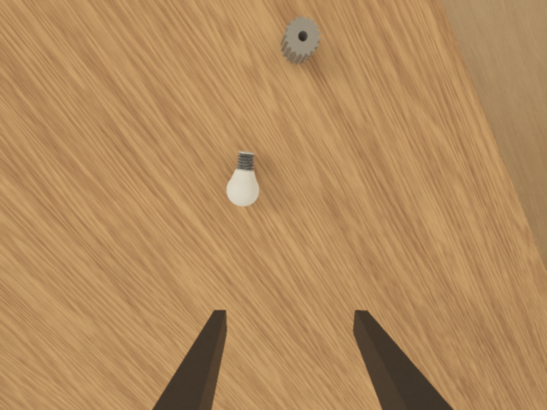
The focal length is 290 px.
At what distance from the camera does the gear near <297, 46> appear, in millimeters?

165

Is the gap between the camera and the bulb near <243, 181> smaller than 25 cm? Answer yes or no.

Yes.

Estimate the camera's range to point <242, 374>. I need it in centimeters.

24.2

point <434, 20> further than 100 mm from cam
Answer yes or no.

Yes.

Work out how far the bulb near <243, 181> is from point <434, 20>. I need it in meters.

0.164

